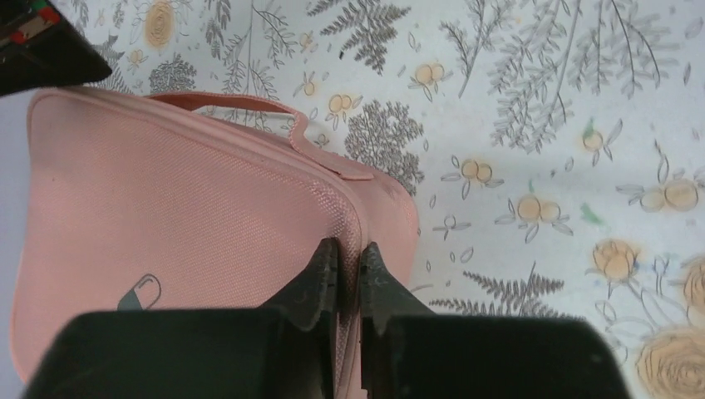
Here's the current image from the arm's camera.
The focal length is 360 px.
How much distance separates the camera from the point at (678, 128)?
Answer: Approx. 156 millimetres.
Say the depth of the point at (235, 171).
Answer: Approx. 152 millimetres.
Depth of the point at (685, 332) from the viewer?
Answer: Approx. 159 millimetres.
Looking at this photo, is the point at (624, 359) farther from the camera than the point at (323, 188)?
Answer: Yes.
Is the point at (512, 219) less than 100 millimetres away from where the picture was taken?
Answer: No.
Estimate how far from the lens the point at (664, 337) is.
Answer: Approx. 162 millimetres.
